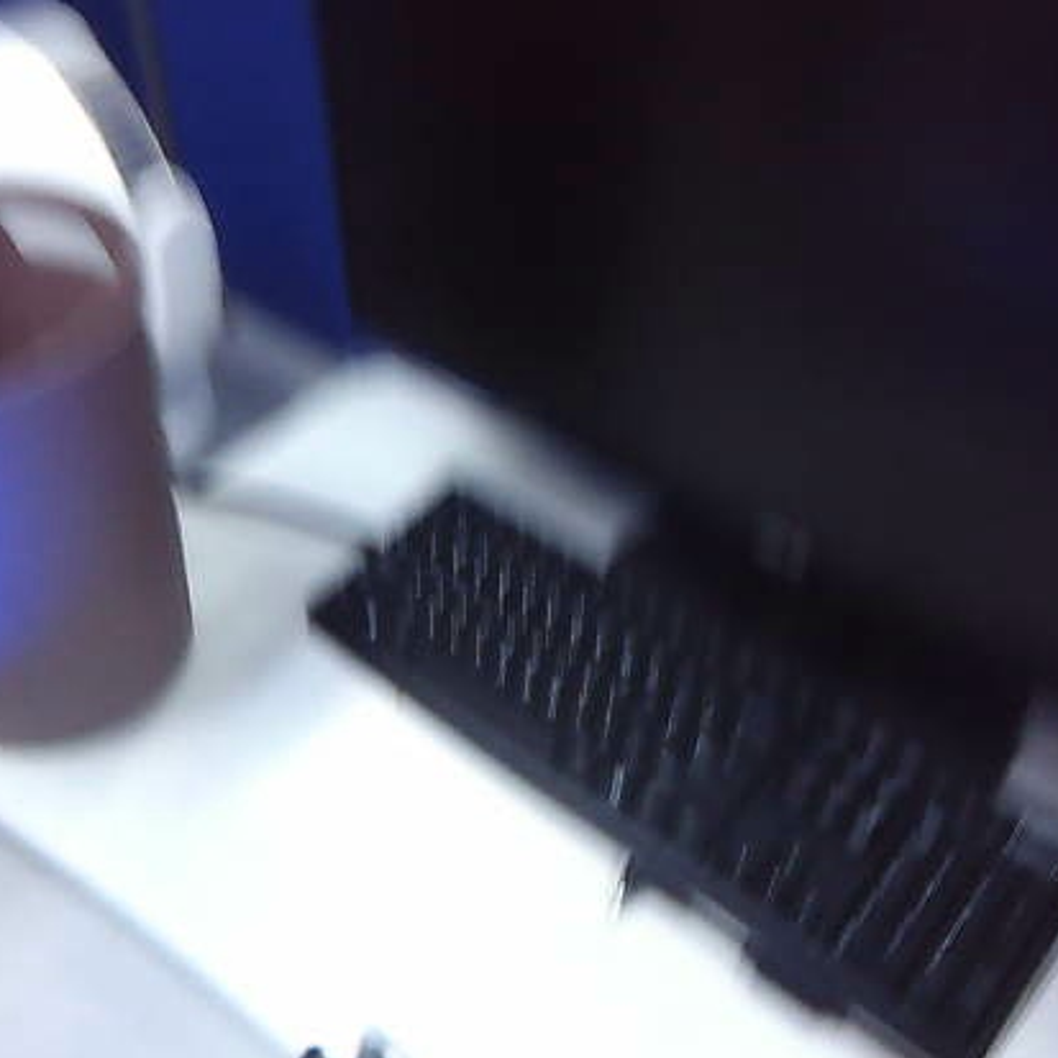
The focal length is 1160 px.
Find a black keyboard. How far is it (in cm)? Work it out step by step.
Pixel: (777, 795)
Endpoints: (366, 553), (1038, 967)
Span in the image = √((1038 − 366)² + (967 − 553)²) = 789 px
Physical span ≈ 44.3 cm
Depth = focal length × physical span ÷ span in the image = 1160 × 44.3 ÷ 789 = 65.1 cm
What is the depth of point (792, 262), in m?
0.502
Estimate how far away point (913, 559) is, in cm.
55.0
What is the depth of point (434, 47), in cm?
56.2
